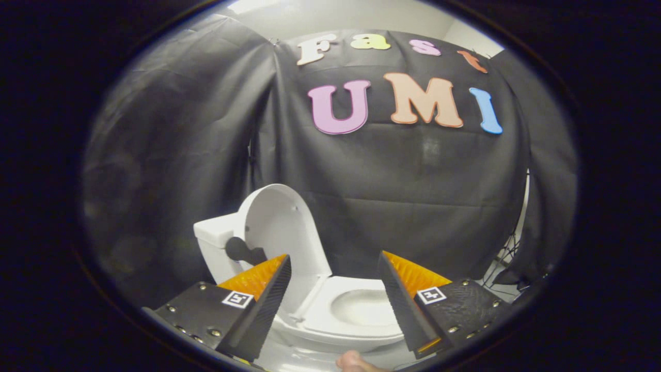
Depth reading at the white toilet @ (330, 315)?

377 millimeters

What depth does the camera see the spot at (452, 232) at?

638 millimeters

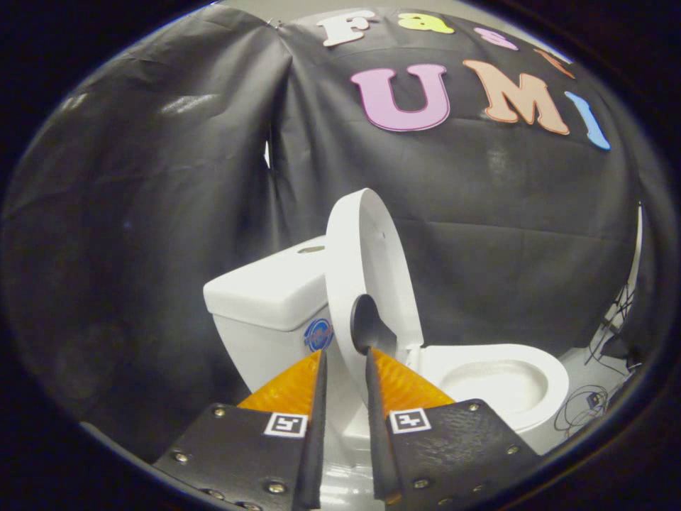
Depth reading at the spot at (233, 250)?

500 millimeters

What depth does the camera see the spot at (435, 103) at?

535 millimeters

